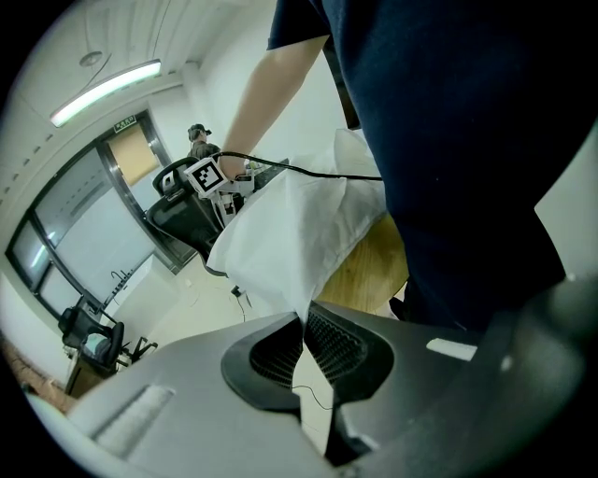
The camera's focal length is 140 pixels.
the spot at [375, 233]-the wooden seat seen at [370, 271] closer to camera: wooden seat seen at [370, 271]
distance from the wooden seat seen at [370, 271] to the spot at [366, 244] (m): 0.092
the spot at [190, 204] z distance from camera (m): 0.613
the spot at [183, 265] depth (m): 2.116
more distant: the spot at [356, 282] or the spot at [366, 244]: spot at [366, 244]
closest to lens, the spot at [339, 118] or the spot at [249, 326]: spot at [249, 326]
the spot at [190, 204] ↔ the spot at [249, 326] distance (m): 0.793
